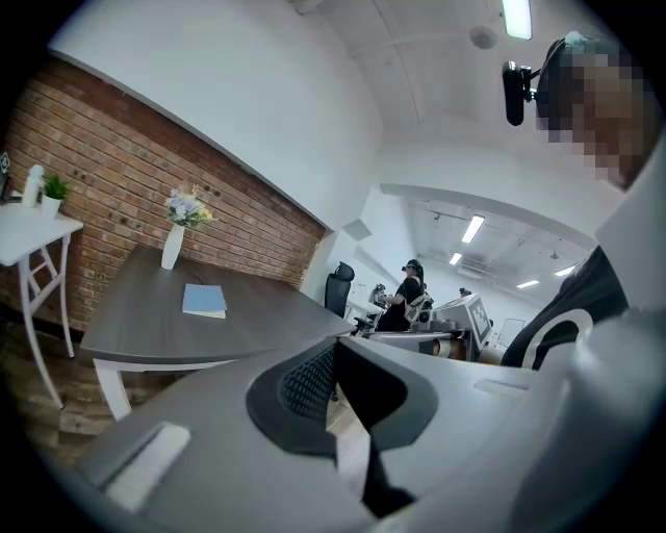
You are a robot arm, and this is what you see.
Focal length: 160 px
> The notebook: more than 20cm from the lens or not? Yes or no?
yes
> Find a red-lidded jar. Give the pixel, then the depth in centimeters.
This image doesn't seem to have a red-lidded jar in it.
